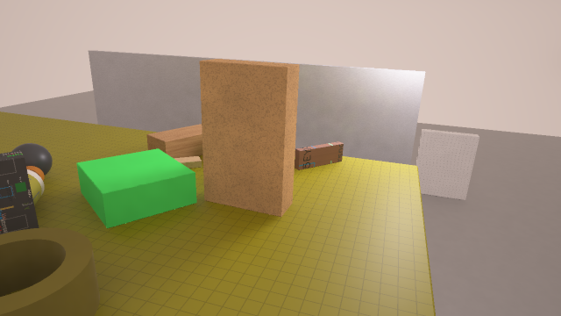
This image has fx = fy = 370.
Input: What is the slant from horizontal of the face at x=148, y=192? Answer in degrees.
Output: 90 deg
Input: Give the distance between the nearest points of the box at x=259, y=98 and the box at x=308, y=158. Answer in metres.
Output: 0.124 m
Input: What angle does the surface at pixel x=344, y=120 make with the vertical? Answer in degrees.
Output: 0 deg
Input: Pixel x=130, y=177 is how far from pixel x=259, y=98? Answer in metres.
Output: 0.190 m
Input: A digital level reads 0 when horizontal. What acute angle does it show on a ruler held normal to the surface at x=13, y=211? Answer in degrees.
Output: 0 deg
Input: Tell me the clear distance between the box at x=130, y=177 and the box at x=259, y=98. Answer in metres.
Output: 0.012 m
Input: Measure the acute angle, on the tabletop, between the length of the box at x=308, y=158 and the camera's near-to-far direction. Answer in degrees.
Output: 57 deg
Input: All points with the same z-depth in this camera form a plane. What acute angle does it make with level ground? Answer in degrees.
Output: 71 deg
